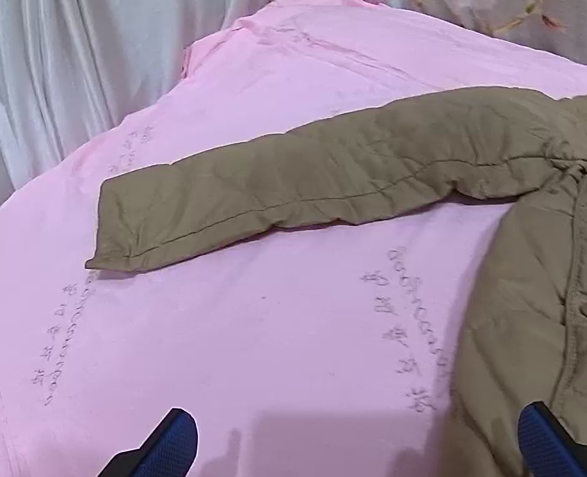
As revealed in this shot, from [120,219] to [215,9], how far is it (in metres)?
0.461

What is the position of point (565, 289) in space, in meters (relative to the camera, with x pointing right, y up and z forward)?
(0.140, -0.023, 0.167)

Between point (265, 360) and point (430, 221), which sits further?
point (430, 221)

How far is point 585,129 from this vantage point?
0.921ft

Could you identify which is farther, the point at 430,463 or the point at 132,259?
the point at 132,259

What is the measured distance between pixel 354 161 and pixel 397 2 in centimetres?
49.7

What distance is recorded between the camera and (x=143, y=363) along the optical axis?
0.643 feet

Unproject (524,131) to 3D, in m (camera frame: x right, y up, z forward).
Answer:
(0.180, 0.092, 0.269)

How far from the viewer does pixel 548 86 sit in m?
0.389

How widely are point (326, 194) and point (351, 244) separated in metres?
0.046

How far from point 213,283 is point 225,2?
21.47 inches

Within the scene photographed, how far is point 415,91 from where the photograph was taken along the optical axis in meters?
0.396

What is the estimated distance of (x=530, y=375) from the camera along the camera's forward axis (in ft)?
0.422

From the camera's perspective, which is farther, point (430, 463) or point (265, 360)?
point (265, 360)

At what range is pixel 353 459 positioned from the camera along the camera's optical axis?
14.2 cm

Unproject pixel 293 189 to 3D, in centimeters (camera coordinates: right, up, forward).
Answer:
(0.0, 3.4, 27.2)

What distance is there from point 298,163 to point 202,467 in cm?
21.8

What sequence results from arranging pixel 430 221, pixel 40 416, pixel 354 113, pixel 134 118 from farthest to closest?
pixel 134 118 > pixel 354 113 > pixel 430 221 > pixel 40 416

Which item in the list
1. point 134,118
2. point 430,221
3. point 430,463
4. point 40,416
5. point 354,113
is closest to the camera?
point 430,463

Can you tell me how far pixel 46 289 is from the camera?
25.8 centimetres

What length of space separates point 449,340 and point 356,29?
1.487ft

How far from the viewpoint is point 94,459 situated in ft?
0.508

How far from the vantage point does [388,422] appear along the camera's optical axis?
0.152 m
